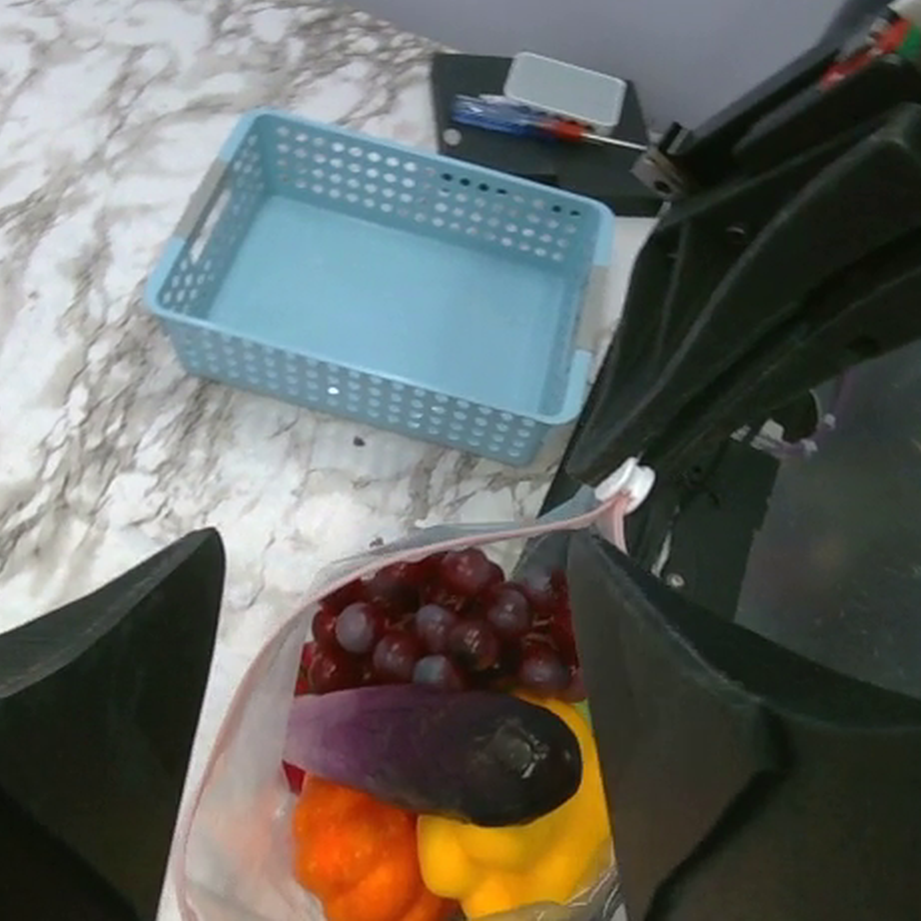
1. What's the fingertip-to-target distance if the target is the yellow pepper near [496, 870]?
195 millimetres.
